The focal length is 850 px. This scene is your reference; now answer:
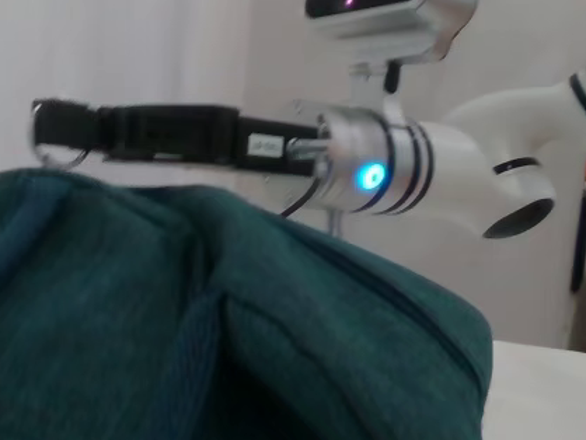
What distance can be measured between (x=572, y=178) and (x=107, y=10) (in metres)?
1.112

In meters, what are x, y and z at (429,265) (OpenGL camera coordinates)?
(0.286, -0.095, -1.815)

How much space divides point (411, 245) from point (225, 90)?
1.718 feet

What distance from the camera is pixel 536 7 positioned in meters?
1.716

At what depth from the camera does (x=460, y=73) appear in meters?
1.749

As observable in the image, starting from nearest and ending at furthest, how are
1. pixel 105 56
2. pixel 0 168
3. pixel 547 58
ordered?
pixel 0 168 < pixel 105 56 < pixel 547 58

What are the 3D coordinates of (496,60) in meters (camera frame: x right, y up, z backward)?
(0.411, 0.322, -1.740)

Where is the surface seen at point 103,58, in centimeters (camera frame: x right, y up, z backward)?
(-22.4, 19.1, -99.2)

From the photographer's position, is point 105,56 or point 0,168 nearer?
point 0,168

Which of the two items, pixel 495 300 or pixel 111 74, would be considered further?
pixel 495 300

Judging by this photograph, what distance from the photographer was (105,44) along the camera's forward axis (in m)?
0.994

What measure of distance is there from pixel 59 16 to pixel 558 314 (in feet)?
4.241

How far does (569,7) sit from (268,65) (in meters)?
0.607

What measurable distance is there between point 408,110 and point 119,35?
86.3 cm

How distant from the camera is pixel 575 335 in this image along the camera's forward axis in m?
1.108

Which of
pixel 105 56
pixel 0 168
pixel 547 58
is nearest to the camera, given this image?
pixel 0 168

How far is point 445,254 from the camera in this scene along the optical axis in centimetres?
180.8

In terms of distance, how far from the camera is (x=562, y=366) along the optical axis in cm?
78.0

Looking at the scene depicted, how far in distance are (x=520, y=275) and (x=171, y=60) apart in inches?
36.31

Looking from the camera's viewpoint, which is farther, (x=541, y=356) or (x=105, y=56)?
(x=105, y=56)

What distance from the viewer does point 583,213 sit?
1.771 meters

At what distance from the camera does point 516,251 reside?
179.5 cm

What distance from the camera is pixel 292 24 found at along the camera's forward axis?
175.5 cm
